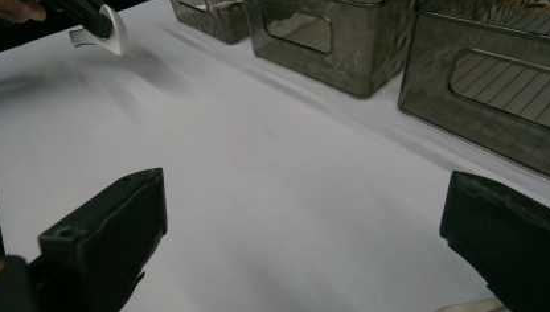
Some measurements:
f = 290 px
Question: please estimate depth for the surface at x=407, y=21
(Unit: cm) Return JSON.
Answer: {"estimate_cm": 22.2}

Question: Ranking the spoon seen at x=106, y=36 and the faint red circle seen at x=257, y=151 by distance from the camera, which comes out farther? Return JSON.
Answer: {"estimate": "spoon"}

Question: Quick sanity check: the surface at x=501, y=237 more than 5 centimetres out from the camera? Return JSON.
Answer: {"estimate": true}

